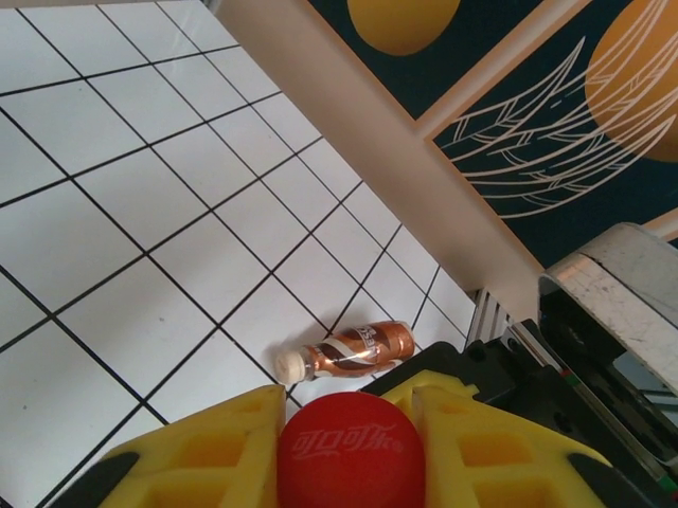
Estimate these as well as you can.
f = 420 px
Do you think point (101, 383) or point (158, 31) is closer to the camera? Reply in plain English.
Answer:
Pretty sure it's point (101, 383).
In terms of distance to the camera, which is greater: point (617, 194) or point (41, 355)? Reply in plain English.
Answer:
My answer is point (617, 194).
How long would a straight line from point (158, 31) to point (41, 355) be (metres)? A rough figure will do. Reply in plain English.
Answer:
My estimate is 0.47 m.
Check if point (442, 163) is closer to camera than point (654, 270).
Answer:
No.
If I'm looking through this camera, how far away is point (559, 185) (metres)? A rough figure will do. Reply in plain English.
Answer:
About 0.65 m from the camera.
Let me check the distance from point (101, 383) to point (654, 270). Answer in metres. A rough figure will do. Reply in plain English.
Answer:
Close to 0.37 m.
